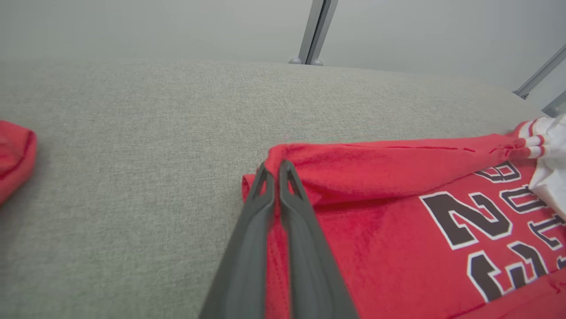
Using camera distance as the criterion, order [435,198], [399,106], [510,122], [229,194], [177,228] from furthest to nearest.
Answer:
[510,122]
[399,106]
[435,198]
[229,194]
[177,228]

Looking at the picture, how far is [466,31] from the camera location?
2.131 feet

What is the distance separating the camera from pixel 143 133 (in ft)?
0.565

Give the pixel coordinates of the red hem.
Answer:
(309, 164)

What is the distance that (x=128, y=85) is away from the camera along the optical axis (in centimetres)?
21.7

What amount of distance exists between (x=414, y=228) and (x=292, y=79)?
0.215 metres

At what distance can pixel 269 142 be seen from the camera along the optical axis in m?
0.188

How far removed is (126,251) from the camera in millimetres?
116

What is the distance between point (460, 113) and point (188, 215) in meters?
0.361

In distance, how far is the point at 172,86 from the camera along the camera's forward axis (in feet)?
0.743

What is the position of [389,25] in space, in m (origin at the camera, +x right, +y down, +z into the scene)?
(0.302, -0.360, 0.594)

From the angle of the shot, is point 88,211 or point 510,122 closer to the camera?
point 88,211

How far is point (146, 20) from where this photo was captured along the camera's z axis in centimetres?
46.6

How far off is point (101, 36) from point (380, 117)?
607 millimetres

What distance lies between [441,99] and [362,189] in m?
0.270

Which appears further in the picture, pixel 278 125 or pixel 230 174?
pixel 278 125

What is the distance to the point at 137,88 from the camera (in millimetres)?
215

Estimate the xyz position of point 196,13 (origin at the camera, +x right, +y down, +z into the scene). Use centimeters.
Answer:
(-19.3, -31.5, 47.8)
